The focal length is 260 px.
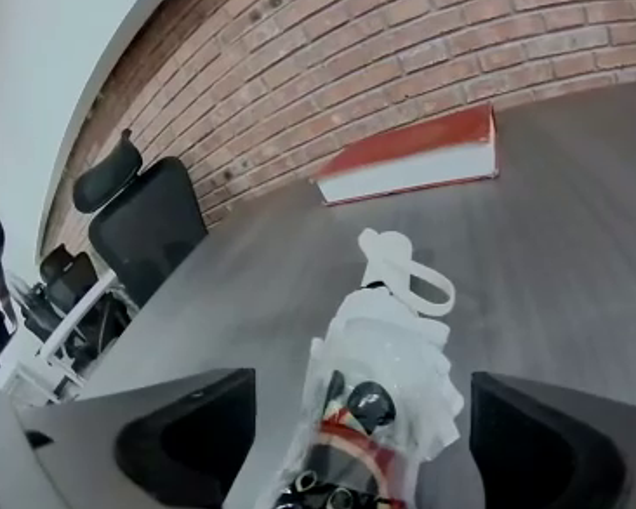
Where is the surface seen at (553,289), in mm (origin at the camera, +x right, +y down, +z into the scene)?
(157, 26, 134)

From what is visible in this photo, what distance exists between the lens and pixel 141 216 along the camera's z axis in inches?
33.23

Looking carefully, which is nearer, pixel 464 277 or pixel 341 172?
pixel 464 277

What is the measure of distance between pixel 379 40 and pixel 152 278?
1.052 metres

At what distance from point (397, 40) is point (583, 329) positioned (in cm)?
68.2

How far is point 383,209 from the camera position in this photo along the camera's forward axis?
340mm

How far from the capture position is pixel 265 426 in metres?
0.181

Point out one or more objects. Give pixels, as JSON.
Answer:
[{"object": "umbrella", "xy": [357, 447]}]

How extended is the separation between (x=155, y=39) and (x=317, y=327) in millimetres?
1048

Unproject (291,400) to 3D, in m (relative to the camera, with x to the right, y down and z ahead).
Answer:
(-0.023, 0.111, 0.189)

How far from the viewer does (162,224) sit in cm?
85.2

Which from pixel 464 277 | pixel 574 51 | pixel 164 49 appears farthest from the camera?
pixel 164 49

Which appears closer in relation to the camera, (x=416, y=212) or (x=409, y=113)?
(x=416, y=212)

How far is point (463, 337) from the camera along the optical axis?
0.153 m

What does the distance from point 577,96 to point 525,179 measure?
0.347 meters

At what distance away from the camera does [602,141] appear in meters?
0.192

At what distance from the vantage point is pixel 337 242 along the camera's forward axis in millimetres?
333

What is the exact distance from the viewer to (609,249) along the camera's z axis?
12.2 centimetres
